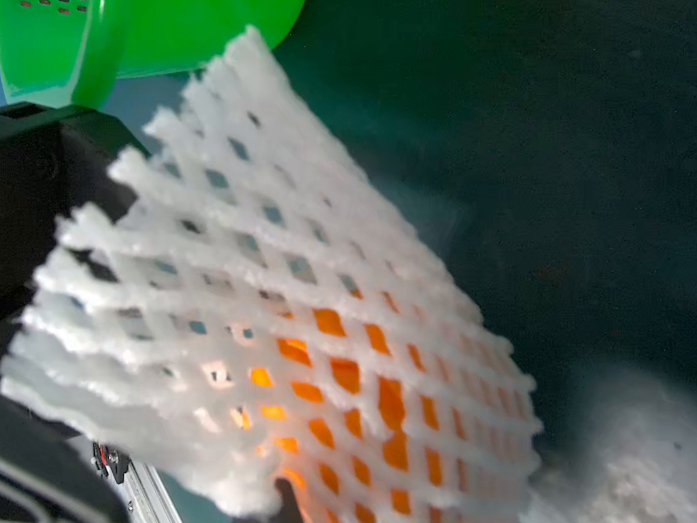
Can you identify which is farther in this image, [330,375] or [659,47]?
[659,47]

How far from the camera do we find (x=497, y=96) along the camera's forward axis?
140 millimetres

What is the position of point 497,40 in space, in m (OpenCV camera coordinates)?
(0.042, -0.061, 0.139)

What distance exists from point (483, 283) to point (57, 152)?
136 millimetres

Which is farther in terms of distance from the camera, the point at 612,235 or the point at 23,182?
the point at 612,235

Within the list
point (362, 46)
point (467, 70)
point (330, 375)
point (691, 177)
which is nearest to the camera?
point (330, 375)

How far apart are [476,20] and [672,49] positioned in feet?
0.164

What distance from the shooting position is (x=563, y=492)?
135mm

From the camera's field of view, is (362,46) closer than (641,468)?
No

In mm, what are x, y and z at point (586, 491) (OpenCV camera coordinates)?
(63, 59, 132)

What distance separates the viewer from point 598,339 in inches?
5.02

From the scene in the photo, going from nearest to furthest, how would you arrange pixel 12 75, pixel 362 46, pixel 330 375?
pixel 330 375 → pixel 362 46 → pixel 12 75

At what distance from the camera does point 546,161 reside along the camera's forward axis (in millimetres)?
133

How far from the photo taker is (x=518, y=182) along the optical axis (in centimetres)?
13.8

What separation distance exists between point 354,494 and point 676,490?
0.081 metres

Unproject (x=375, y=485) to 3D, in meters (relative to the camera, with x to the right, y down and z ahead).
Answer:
(0.005, 0.044, 0.092)

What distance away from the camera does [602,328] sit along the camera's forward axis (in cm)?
12.7

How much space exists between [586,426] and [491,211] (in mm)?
61

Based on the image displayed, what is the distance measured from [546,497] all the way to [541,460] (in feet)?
0.034

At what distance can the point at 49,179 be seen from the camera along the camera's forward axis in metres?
0.110

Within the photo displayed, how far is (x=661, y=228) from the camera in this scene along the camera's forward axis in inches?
4.66

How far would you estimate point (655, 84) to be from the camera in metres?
0.117

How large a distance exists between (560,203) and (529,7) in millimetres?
52
